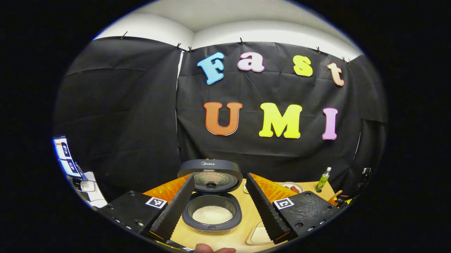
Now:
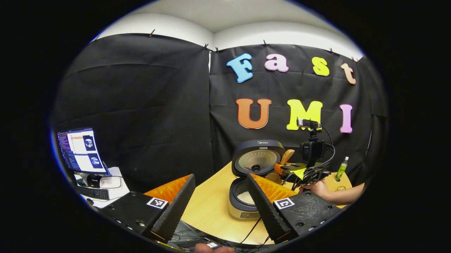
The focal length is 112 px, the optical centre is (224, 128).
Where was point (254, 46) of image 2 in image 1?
[229, 44]
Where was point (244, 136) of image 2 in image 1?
[212, 143]
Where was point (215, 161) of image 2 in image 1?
hidden
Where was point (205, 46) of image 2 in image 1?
[178, 46]
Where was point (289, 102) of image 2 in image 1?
[262, 105]
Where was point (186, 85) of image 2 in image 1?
[152, 88]
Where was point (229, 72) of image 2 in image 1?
[199, 73]
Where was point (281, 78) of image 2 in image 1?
[255, 79]
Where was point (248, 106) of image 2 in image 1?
[216, 110]
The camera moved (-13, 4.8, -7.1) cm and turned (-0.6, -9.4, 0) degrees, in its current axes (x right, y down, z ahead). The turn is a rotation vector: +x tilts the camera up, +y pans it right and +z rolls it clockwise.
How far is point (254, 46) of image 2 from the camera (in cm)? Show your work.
Match in image 1: (229, 44)
Lens distortion: too large to triangulate
Depth by eye: about 82.0 cm
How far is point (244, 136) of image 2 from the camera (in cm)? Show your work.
Match in image 1: (212, 143)
Lens distortion: small
Without the rotation = (212, 143) rotated by (0.6, 9.4, 0) degrees = (230, 142)
Parallax in x = 230 - 244 = -14 px
Pixels from centre = 230 - 224 = 6 px
Depth = (focal length * move right - pixels from centre * move ahead) / parallax = (112 * (-13) - 6 * (-7.1)) / (-14) = (-1456 - (-42.6)) / (-14) = -1413.4 / (-14) = 101.0 cm
